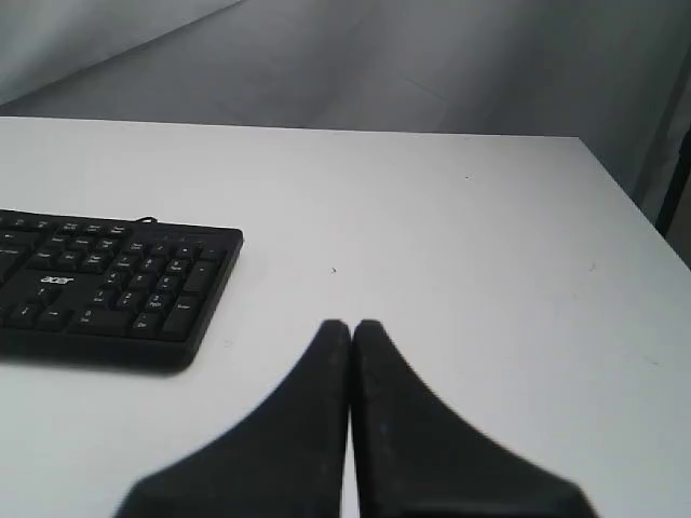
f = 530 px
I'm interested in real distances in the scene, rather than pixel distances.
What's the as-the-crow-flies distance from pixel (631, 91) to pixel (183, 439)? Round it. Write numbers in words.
Thirty inches
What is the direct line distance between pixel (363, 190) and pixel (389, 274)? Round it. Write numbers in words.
Five inches
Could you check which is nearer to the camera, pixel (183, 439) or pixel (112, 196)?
Pixel (183, 439)
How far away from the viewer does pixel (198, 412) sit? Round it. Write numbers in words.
Eleven inches
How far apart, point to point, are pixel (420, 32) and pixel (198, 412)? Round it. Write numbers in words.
Twenty-five inches
